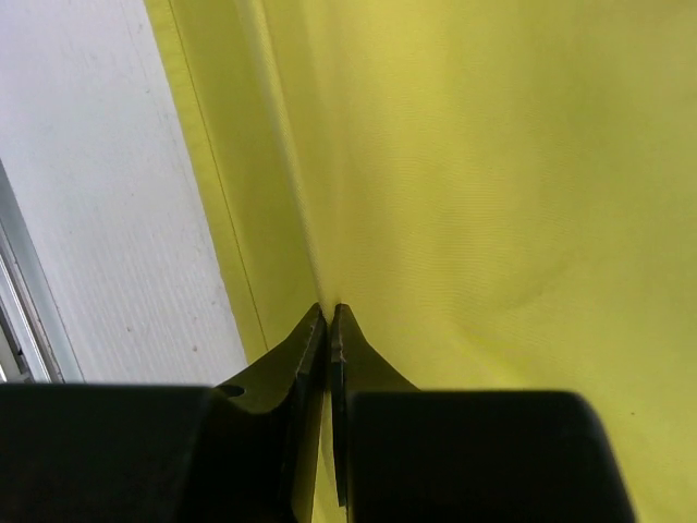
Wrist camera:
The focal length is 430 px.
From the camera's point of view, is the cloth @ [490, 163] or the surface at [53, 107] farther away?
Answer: The surface at [53, 107]
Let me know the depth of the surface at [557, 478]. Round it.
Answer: 3 cm
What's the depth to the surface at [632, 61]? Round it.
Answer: 16 cm
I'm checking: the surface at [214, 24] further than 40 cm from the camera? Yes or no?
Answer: No
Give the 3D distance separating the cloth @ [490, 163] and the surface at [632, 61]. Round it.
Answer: 6 cm
